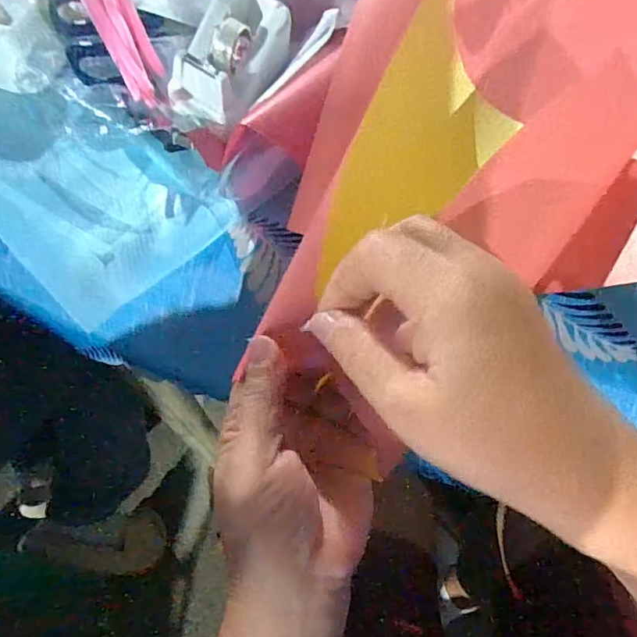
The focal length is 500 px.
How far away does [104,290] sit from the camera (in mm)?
326

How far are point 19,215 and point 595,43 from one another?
417 mm

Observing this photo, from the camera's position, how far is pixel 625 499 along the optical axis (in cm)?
13.8

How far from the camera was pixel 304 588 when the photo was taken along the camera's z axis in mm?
190

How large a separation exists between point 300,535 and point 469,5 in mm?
399

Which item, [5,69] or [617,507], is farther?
[5,69]

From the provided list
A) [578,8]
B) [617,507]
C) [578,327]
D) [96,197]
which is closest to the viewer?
[617,507]

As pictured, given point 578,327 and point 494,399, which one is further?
point 578,327

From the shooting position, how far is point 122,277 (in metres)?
0.333

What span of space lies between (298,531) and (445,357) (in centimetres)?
9.5

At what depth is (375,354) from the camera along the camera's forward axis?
6.70 inches

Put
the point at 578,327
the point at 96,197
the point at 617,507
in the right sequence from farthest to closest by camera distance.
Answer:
1. the point at 96,197
2. the point at 578,327
3. the point at 617,507

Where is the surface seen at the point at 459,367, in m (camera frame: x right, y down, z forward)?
(0.043, 0.016, 0.151)

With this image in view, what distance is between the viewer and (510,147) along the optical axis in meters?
0.271

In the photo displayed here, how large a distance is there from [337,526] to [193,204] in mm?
237

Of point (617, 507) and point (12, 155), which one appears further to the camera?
point (12, 155)

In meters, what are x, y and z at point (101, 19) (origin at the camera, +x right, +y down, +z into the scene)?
(-0.147, -0.201, 0.391)

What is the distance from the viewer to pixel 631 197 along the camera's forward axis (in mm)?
311

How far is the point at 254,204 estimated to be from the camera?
347 mm

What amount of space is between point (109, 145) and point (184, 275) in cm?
12.2

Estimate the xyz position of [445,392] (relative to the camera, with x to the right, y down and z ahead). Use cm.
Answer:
(3.9, 2.3, 15.1)

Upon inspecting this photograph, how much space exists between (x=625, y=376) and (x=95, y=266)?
1.076 ft

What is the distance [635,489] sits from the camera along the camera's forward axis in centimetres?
13.9
